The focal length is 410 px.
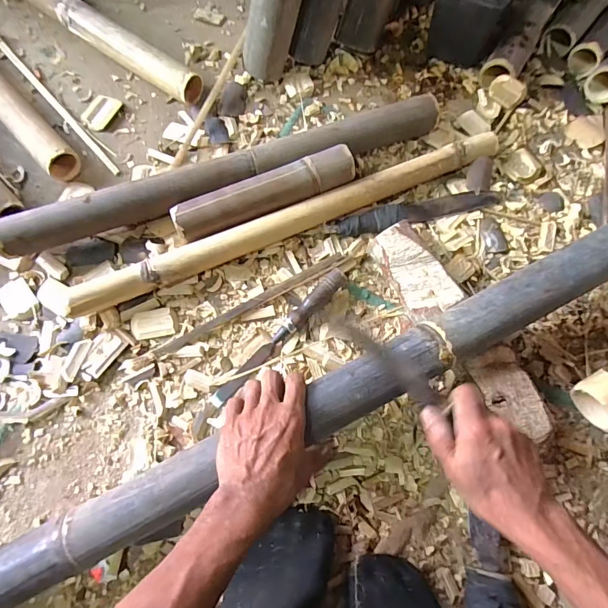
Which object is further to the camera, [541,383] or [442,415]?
[541,383]

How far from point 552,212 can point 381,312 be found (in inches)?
12.37

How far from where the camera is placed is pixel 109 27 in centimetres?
64.7

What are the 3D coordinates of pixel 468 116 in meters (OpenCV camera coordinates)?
(0.272, -0.311, 0.677)

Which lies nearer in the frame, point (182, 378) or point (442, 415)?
point (442, 415)

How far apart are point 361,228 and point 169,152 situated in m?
0.33

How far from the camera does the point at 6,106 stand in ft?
2.00

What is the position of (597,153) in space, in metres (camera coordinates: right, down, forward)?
(0.473, -0.242, 0.656)

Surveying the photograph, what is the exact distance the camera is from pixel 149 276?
53.3cm

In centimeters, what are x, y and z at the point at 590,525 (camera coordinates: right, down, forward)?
(35.1, 27.1, 50.0)

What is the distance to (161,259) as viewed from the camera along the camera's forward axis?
0.54 meters

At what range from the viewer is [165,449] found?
51.2 centimetres

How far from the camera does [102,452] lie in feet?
1.68

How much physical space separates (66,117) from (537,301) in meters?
0.75

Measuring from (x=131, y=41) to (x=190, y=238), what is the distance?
0.35m

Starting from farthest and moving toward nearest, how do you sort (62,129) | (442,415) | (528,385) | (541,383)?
(62,129) → (541,383) → (528,385) → (442,415)

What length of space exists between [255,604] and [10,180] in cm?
66.5

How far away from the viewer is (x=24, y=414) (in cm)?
51.6

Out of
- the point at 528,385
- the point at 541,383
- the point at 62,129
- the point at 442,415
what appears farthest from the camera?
the point at 62,129

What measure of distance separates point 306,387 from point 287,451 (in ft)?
0.26

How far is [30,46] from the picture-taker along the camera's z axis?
0.71 m

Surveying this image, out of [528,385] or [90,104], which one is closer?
[528,385]

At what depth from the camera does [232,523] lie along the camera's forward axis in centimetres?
34.9
